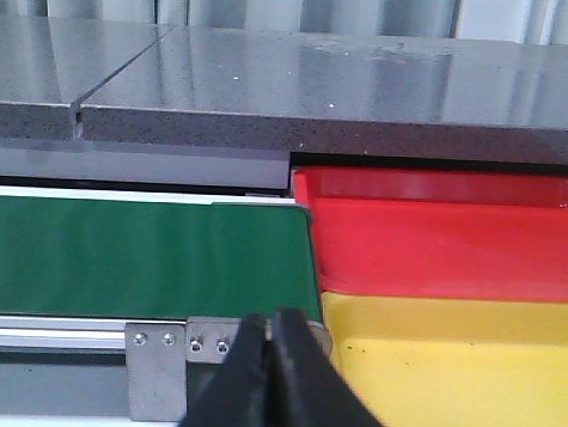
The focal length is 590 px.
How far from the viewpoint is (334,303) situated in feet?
1.373

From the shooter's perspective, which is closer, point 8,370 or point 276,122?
point 8,370

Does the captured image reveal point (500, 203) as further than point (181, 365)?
Yes

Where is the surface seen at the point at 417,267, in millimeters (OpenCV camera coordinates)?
(117, 47, 522)

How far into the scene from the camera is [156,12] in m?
1.166

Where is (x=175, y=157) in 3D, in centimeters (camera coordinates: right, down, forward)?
(-11.8, -6.1, 63.6)

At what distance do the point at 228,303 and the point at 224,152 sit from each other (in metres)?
0.314

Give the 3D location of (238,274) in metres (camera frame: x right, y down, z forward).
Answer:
(-0.029, 0.038, 0.369)

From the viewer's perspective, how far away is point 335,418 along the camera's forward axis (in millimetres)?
77

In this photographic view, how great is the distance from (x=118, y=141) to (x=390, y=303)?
1.125ft

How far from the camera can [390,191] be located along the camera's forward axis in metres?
0.644

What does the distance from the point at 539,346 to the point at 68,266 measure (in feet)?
1.073

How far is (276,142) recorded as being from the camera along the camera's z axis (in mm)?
613

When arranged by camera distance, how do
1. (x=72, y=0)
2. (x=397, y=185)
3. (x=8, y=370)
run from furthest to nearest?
(x=72, y=0) → (x=397, y=185) → (x=8, y=370)

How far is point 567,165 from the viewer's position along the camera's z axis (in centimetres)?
64.3

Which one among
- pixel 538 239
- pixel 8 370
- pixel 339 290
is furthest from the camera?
pixel 538 239

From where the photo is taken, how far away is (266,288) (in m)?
0.357

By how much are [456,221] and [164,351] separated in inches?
14.85

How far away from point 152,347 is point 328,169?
353mm

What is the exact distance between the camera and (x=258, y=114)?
0.605 metres

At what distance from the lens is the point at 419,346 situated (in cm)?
42.0

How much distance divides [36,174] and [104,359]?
1.076ft

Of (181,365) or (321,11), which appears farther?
(321,11)
